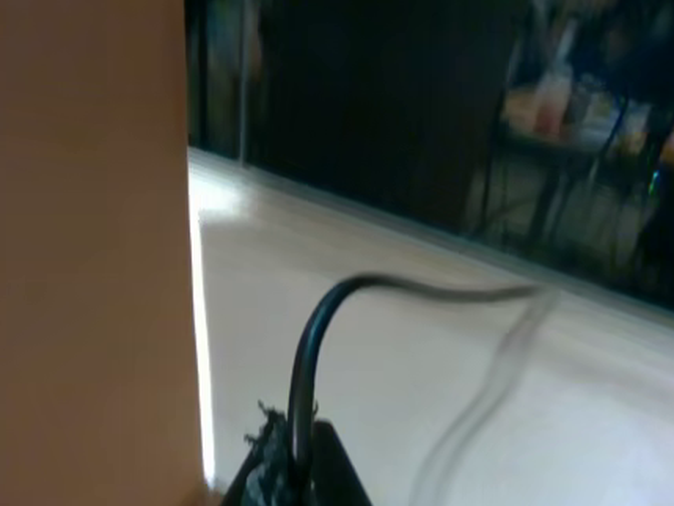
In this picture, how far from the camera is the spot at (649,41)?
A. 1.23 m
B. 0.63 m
A
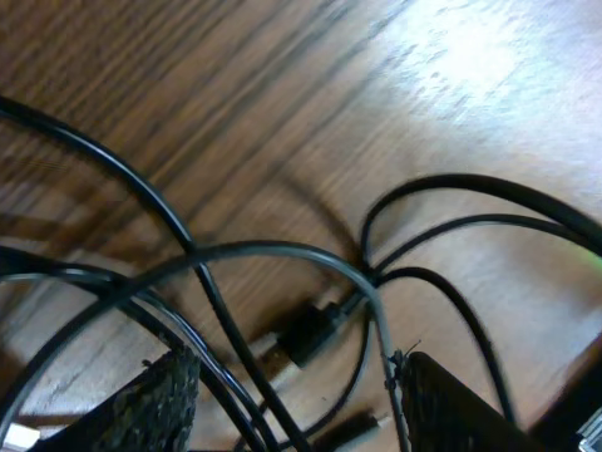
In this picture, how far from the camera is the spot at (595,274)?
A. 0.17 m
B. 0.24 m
B
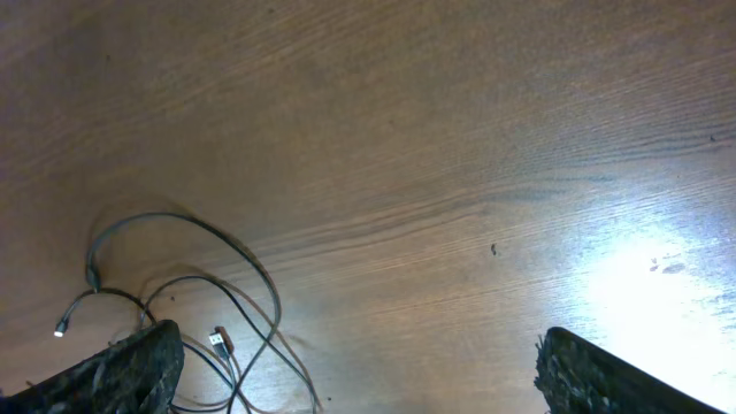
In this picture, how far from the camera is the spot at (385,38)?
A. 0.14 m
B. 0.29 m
B
